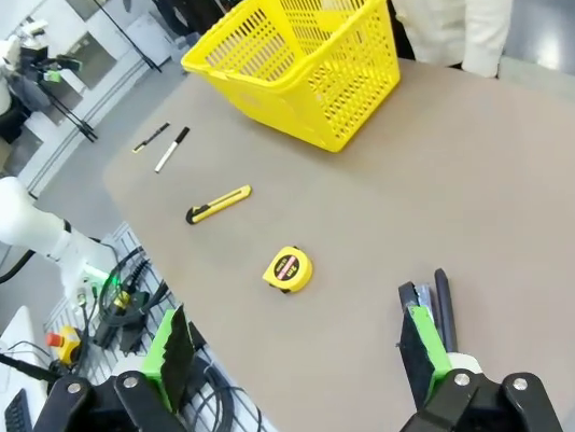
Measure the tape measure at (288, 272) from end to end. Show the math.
Actual size ≈ 5.9 cm
Opposite edges: (276, 288), (304, 253)
Apparent size = √((304 - 276)² + (288 - 253)²) = 45 px
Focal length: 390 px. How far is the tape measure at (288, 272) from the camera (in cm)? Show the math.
Depth = focal length · actual size / apparent size = 390 · 5.9 / 45 = 51.1 cm
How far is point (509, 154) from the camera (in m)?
0.467
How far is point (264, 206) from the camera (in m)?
0.646
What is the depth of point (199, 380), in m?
0.664
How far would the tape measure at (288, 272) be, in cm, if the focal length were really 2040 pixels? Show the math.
Depth = focal length · actual size / apparent size = 2040 · 5.9 / 45 = 267.5 cm
